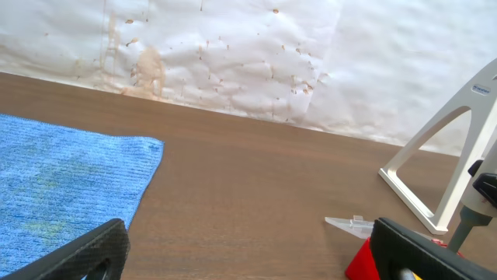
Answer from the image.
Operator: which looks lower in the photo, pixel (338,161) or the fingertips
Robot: The fingertips
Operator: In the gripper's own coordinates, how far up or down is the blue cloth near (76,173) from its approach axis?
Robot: Down: 0.110 m
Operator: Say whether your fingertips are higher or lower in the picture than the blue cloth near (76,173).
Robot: Lower
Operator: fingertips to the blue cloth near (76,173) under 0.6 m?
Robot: Yes
